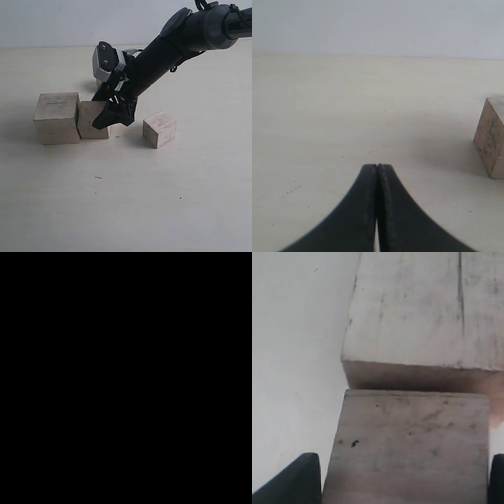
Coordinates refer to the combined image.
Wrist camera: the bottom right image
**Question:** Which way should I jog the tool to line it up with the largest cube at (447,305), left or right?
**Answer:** Right

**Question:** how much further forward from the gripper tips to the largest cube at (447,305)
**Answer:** 3 centimeters

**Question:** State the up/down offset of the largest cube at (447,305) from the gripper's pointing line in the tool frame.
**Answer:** Up 6 centimeters

